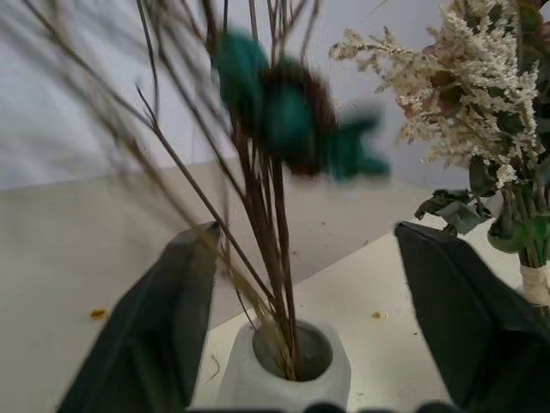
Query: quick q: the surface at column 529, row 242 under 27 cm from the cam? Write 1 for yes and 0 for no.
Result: 1
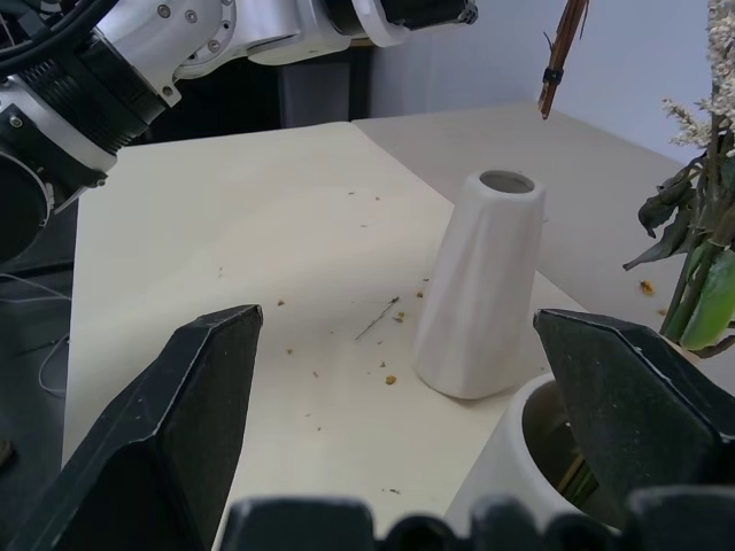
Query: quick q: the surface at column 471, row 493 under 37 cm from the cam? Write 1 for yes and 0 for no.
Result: 1
